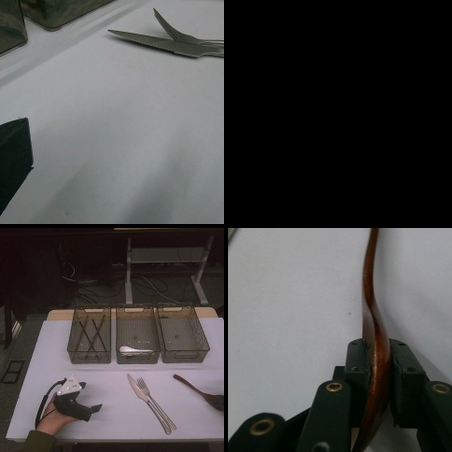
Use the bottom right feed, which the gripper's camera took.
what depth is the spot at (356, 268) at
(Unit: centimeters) I'd estimate 13.6 cm.
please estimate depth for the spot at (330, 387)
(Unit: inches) 2.8 in, roughly.
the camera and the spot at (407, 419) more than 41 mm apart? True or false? true
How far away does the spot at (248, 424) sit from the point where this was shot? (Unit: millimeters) Roughly 59 mm.
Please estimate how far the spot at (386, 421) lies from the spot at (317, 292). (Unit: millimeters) The distance is about 91 mm.
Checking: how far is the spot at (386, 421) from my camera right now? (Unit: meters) About 0.081 m.
